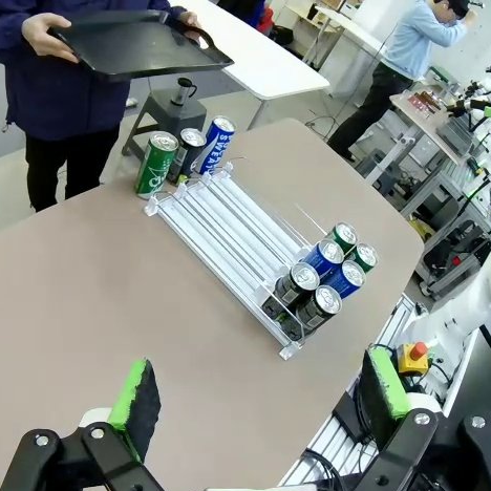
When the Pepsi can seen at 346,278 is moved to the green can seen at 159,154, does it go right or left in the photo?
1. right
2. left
2
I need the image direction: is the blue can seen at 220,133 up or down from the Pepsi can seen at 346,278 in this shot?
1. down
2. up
2
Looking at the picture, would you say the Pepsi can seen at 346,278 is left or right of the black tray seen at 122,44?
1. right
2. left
1
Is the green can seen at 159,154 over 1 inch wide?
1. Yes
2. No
1
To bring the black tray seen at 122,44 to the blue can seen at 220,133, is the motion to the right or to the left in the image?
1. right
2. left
1
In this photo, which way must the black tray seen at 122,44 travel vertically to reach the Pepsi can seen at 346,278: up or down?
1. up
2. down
2
